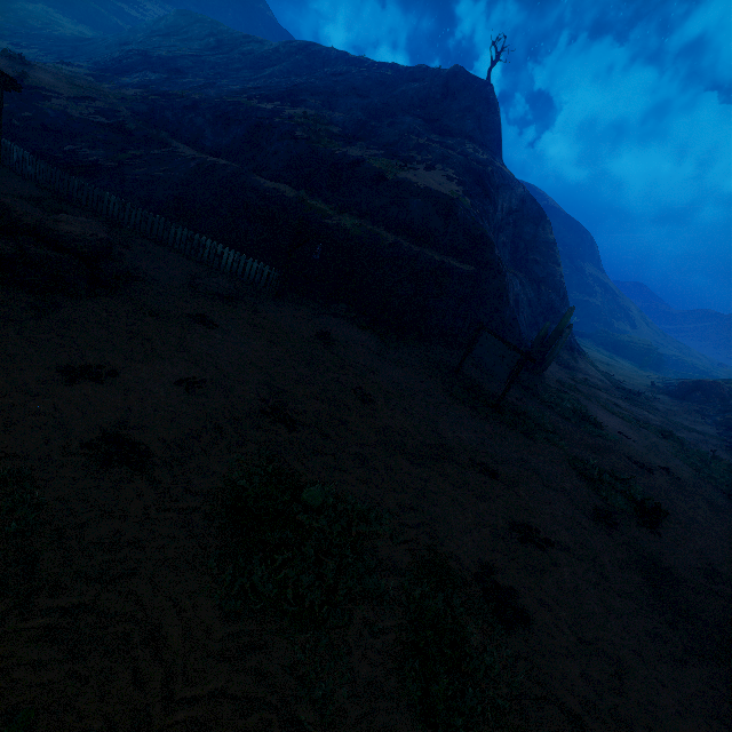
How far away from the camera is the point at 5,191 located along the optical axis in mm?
13141

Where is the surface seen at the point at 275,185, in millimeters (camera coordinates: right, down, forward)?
(-4355, -8629, 17531)

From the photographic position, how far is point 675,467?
48.7 feet

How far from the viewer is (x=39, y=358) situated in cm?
579

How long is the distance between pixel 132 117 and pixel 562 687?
33.5 metres

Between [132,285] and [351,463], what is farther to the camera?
[132,285]

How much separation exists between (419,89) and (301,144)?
70.5ft

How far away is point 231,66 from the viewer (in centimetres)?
4278

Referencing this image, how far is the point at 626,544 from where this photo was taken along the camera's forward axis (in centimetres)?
779

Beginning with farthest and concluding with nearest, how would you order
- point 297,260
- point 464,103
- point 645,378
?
1. point 645,378
2. point 464,103
3. point 297,260

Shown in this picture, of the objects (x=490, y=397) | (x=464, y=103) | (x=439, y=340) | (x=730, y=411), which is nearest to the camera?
(x=490, y=397)

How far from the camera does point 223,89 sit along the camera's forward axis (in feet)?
104

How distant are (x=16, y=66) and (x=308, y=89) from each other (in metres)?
20.8

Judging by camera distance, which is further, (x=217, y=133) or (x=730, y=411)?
(x=730, y=411)

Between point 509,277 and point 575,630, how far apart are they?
24794 millimetres

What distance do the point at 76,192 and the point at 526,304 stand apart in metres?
30.2

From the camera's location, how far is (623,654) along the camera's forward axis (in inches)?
198

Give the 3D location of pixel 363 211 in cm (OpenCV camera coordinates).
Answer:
(-15, -810, 1914)

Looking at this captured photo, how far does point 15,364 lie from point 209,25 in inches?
2898

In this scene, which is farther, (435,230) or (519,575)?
(435,230)

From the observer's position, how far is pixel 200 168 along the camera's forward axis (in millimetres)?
18281

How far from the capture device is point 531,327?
30.7 m

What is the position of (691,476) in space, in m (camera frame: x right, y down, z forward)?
(12.91, 4.38, 14.52)
